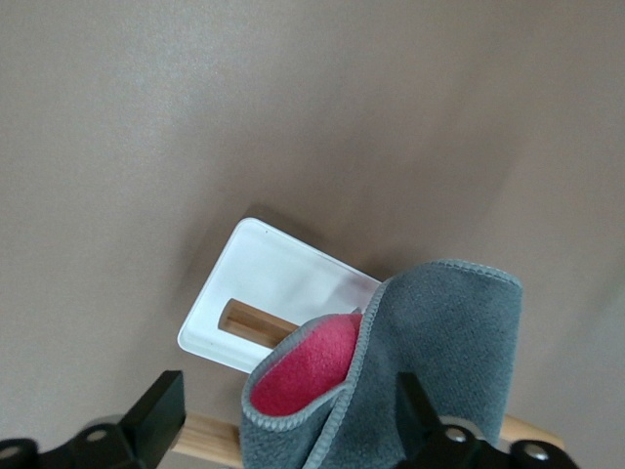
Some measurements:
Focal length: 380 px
Say whether the spot at pixel 183,197 is located less than 570 mm from the camera that shot this. Write 1 for yes and 0 for no.
1
Say whether the spot at pixel 144,66 is located less than 300 mm from the camera that shot this. Write 1 for yes and 0 for no.
1
Say whether the spot at pixel 29,162 is located less than 300 mm from the camera that shot this. Write 1 for yes and 0 for no.
1
Say whether the spot at pixel 525,144 is located less than 190 mm from the camera that shot this. Write 1 for yes and 0 for no.
0
Say whether the spot at pixel 250,61 is located less than 450 mm from the camera that shot this. Write 1 for yes and 0 for no.
1
